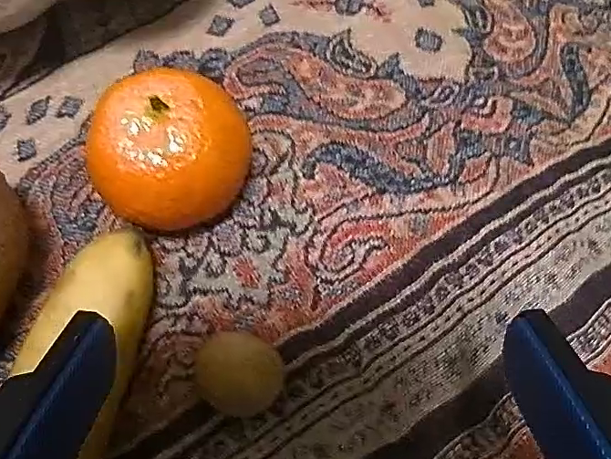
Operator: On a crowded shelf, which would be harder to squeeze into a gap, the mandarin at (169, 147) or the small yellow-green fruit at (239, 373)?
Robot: The mandarin
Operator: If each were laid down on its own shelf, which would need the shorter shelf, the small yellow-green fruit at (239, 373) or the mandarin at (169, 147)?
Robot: The small yellow-green fruit
